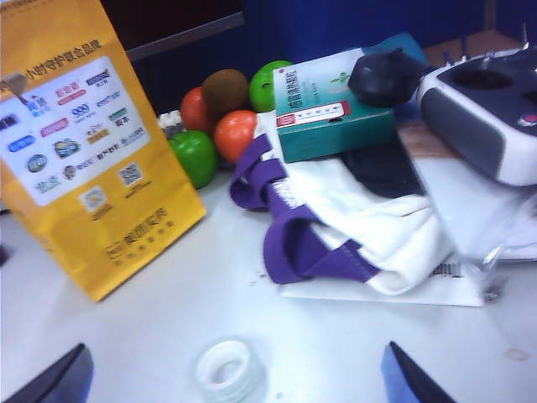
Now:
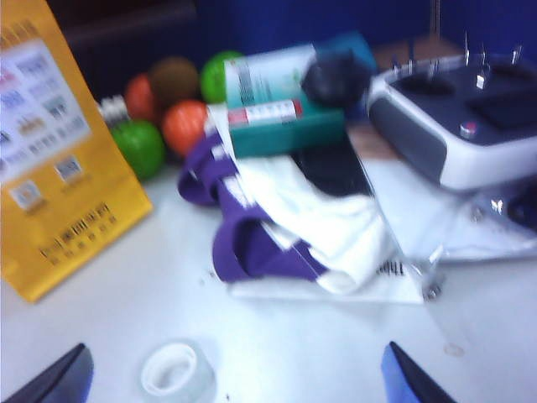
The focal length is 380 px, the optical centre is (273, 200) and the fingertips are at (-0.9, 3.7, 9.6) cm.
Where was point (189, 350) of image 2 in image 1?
[241, 347]
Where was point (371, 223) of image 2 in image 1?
[424, 223]
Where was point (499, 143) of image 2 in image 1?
out of view
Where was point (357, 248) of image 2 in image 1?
[409, 248]
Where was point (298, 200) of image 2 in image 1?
[347, 201]
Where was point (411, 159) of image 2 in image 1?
[466, 156]
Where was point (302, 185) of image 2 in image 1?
[351, 186]
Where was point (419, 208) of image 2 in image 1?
[476, 206]
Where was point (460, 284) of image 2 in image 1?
[524, 285]
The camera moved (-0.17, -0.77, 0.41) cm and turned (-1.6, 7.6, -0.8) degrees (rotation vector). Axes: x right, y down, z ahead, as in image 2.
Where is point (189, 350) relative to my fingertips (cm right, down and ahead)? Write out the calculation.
In image 1: (241, 347)
Lens distortion: small
Corrected for the turn = (241, 347) rotated by (1.6, -7.6, 0.8) degrees = (188, 337)
Parallax in y = 337 − 350 = -13 px
Pixels from centre = 337 − 200 = 137 px
Depth = (focal length × move down − pixels from centre × move ahead) ÷ parallax = (380 × (-0.77) − 137 × 0.41) ÷ (-13) = (-292.6 − 56.17) ÷ (-13) = -348.77 ÷ (-13) = 26.8 cm
Right of the camera = (x − centre x) × depth ÷ focal length = (189 − 273) × 26.8 ÷ 380 = -5.9 cm
Down from the camera = (y − centre y) × depth ÷ focal length = (350 − 200) × 26.8 ÷ 380 = 10.6 cm
Offset = (right, down, depth) − fingertips = (-5.9, 10.6, 26.8) − (-0.9, 3.7, 9.6) = (-5.0, 6.9, 17.2) cm
If I closed now, would that point be between the fingertips? no
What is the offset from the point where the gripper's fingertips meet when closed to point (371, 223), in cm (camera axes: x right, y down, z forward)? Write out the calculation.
In image 1: (424, 223)
Lens distortion: small
Corrected for the turn = (424, 223) rotated by (1.6, -7.6, 0.8) degrees = (368, 213)
Parallax in y = 213 − 223 = -10 px
Pixels from centre = 213 − 200 = 13 px
Depth = (focal length × move down − pixels from centre × move ahead) ÷ parallax = (380 × (-0.77) − 13 × 0.41) ÷ (-10) = (-292.6 − 5.33) ÷ (-10) = -297.93 ÷ (-10) = 29.8 cm
Right of the camera = (x − centre x) × depth ÷ focal length = (371 − 273) × 29.8 ÷ 380 = 7.7 cm
Down from the camera = (y − centre y) × depth ÷ focal length = (223 − 200) × 29.8 ÷ 380 = 1.8 cm
Offset = (right, down, depth) − fingertips = (7.7, 1.8, 29.8) − (-0.9, 3.7, 9.6) = (8.6, -1.9, 20.2) cm
If I closed now, would that point be between the fingertips? no
